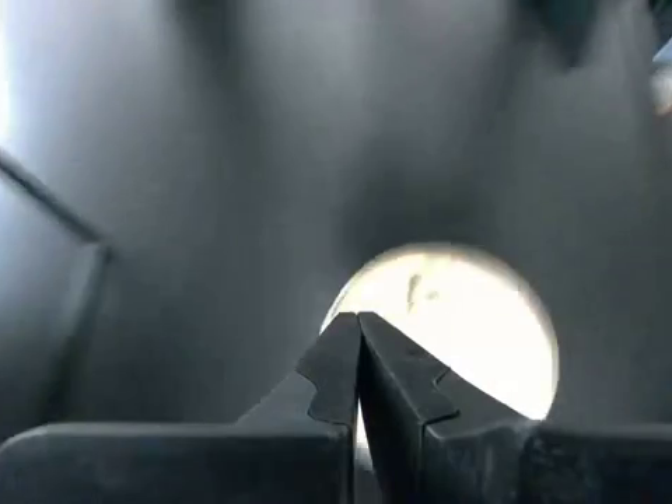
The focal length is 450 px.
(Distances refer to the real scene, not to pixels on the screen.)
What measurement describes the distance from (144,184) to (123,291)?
6.8 cm

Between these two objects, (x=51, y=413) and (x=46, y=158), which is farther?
(x=46, y=158)

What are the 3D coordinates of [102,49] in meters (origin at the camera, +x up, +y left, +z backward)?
(0.144, 0.165, -0.314)

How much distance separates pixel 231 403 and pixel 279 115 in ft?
0.568

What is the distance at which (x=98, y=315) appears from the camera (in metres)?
0.234

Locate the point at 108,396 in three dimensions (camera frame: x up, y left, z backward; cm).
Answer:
(-7.1, 11.1, -21.6)

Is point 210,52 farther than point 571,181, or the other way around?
point 210,52

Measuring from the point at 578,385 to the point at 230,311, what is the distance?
0.171 metres

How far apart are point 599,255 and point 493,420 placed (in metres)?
0.213

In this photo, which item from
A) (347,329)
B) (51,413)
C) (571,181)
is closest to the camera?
(347,329)

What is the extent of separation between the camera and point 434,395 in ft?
0.216

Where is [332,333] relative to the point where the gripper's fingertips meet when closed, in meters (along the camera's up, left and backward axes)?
(0.004, 0.007, 0.019)

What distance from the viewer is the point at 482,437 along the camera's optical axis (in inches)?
1.73

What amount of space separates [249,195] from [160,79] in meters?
0.116

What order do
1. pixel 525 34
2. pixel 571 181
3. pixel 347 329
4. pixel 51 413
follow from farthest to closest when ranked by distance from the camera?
pixel 525 34 > pixel 571 181 > pixel 51 413 > pixel 347 329

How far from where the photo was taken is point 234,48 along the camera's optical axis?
309 millimetres

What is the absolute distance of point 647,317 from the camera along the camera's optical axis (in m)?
0.223

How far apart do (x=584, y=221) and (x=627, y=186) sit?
0.034 metres

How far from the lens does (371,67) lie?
0.296m

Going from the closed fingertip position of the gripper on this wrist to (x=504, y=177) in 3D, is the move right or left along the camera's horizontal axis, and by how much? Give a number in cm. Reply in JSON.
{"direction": "right", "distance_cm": 8.9}

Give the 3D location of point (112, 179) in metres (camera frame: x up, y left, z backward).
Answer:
(0.044, 0.135, -0.269)

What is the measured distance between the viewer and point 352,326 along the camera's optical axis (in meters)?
0.095

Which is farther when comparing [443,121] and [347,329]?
[443,121]

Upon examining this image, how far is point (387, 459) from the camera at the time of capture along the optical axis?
0.253ft

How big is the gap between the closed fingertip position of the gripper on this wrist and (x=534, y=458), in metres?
0.075

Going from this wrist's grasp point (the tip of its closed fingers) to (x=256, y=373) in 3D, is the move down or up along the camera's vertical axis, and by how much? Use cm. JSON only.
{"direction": "down", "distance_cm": 3.9}

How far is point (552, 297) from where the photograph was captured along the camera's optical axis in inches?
9.01
